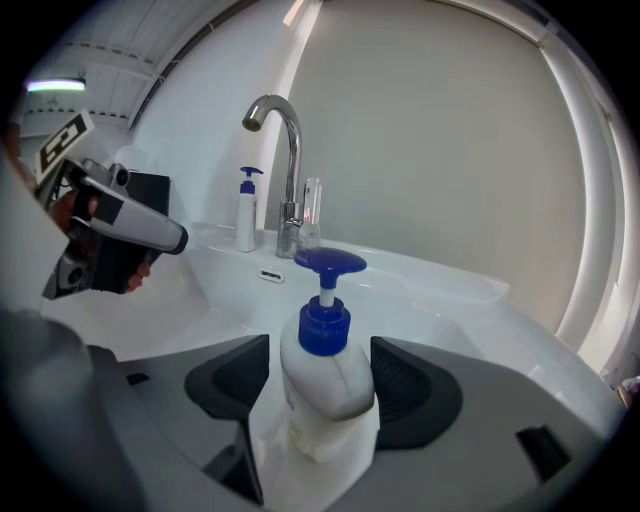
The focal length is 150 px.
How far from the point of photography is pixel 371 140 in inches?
14.96

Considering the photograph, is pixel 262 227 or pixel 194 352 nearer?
pixel 194 352

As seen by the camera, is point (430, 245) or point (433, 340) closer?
point (433, 340)

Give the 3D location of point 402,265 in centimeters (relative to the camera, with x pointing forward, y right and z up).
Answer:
(28.0, 16.6, -1.3)

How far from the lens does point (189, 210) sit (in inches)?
17.75

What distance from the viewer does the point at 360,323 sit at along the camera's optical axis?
21.6cm

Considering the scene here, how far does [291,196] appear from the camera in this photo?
26.5cm

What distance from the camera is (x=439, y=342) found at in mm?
169

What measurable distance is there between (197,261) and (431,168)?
2.213 ft

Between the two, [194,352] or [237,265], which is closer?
[194,352]

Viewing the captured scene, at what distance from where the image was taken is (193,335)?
0.732 feet

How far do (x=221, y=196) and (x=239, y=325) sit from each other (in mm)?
396

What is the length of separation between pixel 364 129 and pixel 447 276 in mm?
477

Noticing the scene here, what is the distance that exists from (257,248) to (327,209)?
9.99 inches

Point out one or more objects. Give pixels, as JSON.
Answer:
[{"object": "pump bottle", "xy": [325, 385]}]

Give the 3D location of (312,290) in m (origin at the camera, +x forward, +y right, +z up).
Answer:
(0.238, -0.012, -0.050)

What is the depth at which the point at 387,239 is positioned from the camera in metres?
0.420

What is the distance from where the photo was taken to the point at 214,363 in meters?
0.044
